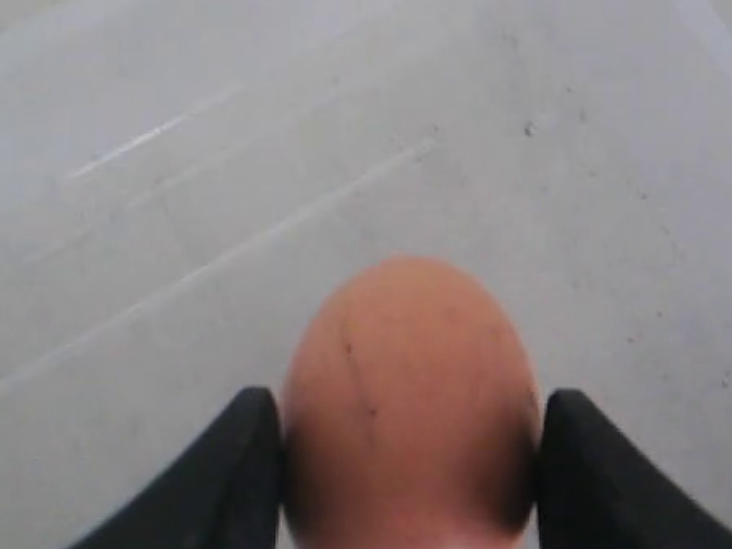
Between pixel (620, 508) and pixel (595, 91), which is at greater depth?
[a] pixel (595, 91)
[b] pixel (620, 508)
[a]
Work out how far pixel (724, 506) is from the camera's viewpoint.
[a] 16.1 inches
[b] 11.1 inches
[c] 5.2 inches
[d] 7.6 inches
[d]
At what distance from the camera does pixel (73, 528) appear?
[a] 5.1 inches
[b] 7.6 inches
[b]
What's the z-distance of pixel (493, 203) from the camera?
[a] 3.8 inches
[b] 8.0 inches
[b]
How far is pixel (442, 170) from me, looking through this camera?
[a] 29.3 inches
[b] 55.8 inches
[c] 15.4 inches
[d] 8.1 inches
[d]
